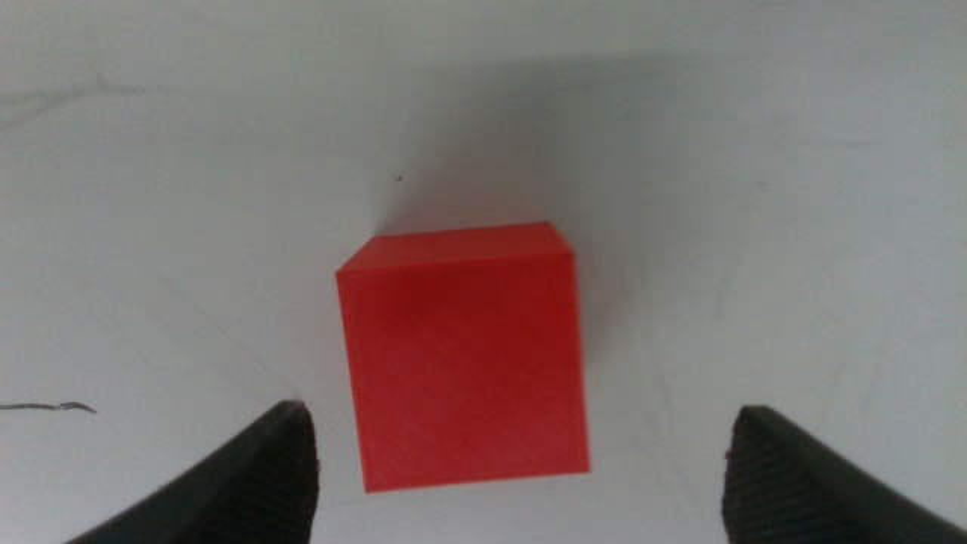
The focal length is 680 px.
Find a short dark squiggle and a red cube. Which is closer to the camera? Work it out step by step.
Short dark squiggle: pixel (37, 407), depth: about 18.7 cm
Red cube: pixel (460, 355), depth: about 14.0 cm
Depths: 14.0 < 18.7
Closer to the camera: red cube
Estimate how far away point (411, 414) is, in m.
0.142
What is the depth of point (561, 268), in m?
0.139
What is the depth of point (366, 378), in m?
0.141
